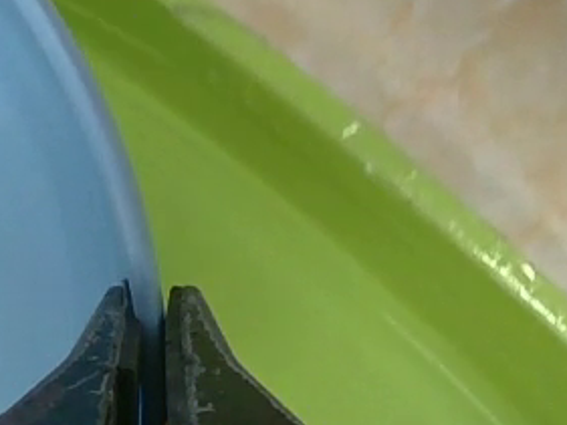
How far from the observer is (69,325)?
0.158 meters

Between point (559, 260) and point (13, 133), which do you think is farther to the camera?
point (559, 260)

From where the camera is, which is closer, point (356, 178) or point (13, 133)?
point (13, 133)

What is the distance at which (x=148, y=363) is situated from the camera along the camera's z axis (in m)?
0.105

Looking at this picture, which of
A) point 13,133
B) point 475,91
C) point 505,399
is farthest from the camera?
point 475,91

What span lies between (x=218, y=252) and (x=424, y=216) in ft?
0.320

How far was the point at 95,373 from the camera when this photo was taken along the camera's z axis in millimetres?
100

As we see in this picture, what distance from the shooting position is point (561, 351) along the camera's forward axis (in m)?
0.211

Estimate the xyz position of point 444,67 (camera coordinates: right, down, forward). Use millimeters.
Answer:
(53, -48, 296)

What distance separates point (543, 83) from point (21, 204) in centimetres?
19.5

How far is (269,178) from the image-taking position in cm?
28.3

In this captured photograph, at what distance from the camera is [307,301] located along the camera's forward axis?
28.5 centimetres

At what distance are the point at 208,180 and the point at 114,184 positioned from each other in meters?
0.161

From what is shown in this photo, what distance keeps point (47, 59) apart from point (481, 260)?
0.112 meters

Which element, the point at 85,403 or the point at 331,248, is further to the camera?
the point at 331,248

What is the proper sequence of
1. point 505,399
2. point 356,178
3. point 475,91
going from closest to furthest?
point 356,178 → point 505,399 → point 475,91

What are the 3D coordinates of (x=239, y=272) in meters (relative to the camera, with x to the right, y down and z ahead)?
(-0.015, 0.020, 0.288)

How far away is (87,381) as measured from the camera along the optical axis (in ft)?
0.319

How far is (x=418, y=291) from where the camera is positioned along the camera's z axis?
10.63 inches

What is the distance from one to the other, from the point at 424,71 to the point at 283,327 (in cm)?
9.7

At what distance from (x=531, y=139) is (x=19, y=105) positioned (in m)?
0.190

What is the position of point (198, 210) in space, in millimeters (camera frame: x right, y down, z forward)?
(-29, -1, 291)

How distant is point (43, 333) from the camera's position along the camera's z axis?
16.1 centimetres
